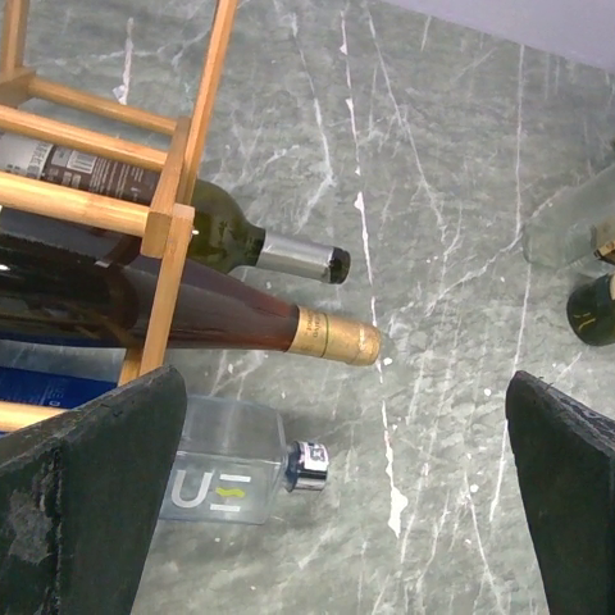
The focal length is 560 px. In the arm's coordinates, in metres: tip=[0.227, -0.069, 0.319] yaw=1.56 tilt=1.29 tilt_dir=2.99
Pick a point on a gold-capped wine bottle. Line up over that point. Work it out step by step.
Gold-capped wine bottle: pixel (209, 320)
Going straight down, the gripper lands at: (203, 456)
Error right in the image ≈ -0.013 m
Error up in the image ≈ 0.068 m
Image right, in the arm's axes = (cos(yaw), sin(yaw)) = (cos(1.56), sin(1.56)) = (0.011, 1.000)
Image up, in the arm's axes = (-sin(yaw), cos(yaw)) = (-1.000, 0.011)
Move = error right × image right + error up × image up = -0.013 × (0.011, 1.000) + 0.068 × (-1.000, 0.011) = (-0.068, -0.012) m
Target = tip + move = (0.227, -0.069) + (-0.068, -0.012) = (0.159, -0.081) m
Length of the move = √((-0.068)² + (-0.012)²) = 0.069 m
Lined up before moving (within 0.02 m)? 0.069 ≥ 0.02, so no
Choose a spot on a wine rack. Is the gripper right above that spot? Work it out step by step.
Wine rack: pixel (164, 231)
Going straight down, the gripper lands at: (203, 456)
Error right in the image ≈ -0.048 m
Error up in the image ≈ 0.072 m
Image right, in the arm's axes = (cos(yaw), sin(yaw)) = (cos(1.56), sin(1.56)) = (0.011, 1.000)
Image up, in the arm's axes = (-sin(yaw), cos(yaw)) = (-1.000, 0.011)
Move = error right × image right + error up × image up = -0.048 × (0.011, 1.000) + 0.072 × (-1.000, 0.011) = (-0.073, -0.047) m
Target = tip + move = (0.227, -0.069) + (-0.073, -0.047) = (0.154, -0.116) m
Length of the move = √((-0.073)² + (-0.047)²) = 0.087 m
Lined up (within 0.02 m)? 0.087 ≥ 0.02, so no
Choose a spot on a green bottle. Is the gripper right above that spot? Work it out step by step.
Green bottle: pixel (222, 237)
Going straight down, the gripper lands at: (203, 456)
Error right in the image ≈ -0.004 m
Error up in the image ≈ 0.147 m
Image right, in the arm's axes = (cos(yaw), sin(yaw)) = (cos(1.56), sin(1.56)) = (0.011, 1.000)
Image up, in the arm's axes = (-sin(yaw), cos(yaw)) = (-1.000, 0.011)
Move = error right × image right + error up × image up = -0.004 × (0.011, 1.000) + 0.147 × (-1.000, 0.011) = (-0.147, -0.002) m
Target = tip + move = (0.227, -0.069) + (-0.147, -0.002) = (0.080, -0.071) m
Length of the move = √((-0.147)² + (-0.002)²) = 0.147 m
Lined up (within 0.02 m)? 0.147 ≥ 0.02, so no
